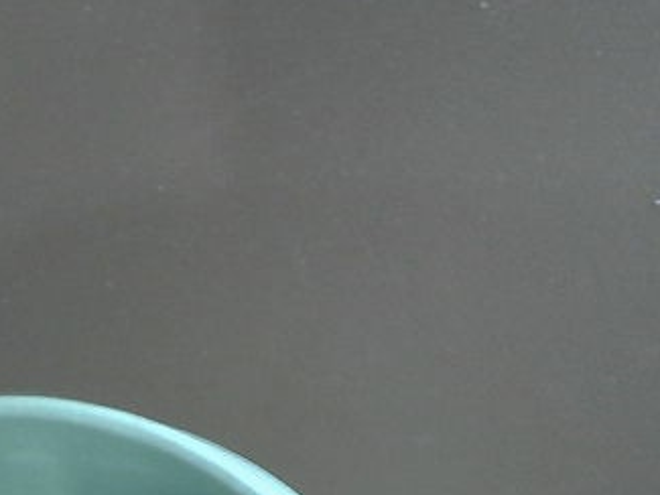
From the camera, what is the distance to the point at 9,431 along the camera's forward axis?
186mm

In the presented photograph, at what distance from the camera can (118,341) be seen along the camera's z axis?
22.7 cm

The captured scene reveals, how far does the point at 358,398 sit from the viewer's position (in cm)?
21.7

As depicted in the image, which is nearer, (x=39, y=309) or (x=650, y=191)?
(x=650, y=191)

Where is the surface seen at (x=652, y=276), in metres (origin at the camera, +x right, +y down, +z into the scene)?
(0.073, 0.007, 0.209)

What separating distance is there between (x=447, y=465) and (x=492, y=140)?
0.248 ft

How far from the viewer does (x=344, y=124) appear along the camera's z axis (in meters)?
0.22

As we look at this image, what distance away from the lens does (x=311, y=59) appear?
222 millimetres

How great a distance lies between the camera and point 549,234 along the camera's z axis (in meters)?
0.21

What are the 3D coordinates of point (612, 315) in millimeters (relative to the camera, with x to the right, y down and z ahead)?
(64, 15, 210)

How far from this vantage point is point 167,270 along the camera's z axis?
22.6cm

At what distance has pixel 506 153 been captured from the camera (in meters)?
0.21

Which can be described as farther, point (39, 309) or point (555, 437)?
point (39, 309)

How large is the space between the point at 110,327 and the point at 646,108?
13.5cm

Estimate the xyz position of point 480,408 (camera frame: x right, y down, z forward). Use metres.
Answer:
(0.035, 0.037, 0.213)

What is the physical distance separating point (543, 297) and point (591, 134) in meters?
0.04

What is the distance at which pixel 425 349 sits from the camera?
0.22m

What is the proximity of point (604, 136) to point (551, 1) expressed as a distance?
0.03 metres
